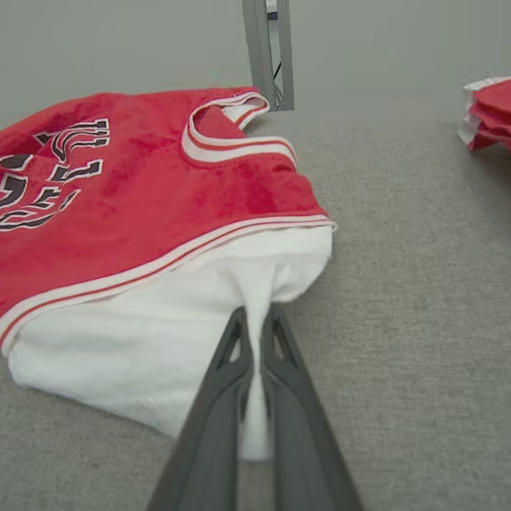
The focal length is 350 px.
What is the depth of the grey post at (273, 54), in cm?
56.5
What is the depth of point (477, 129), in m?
0.219
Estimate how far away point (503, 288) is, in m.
0.146
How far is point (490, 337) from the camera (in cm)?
13.2
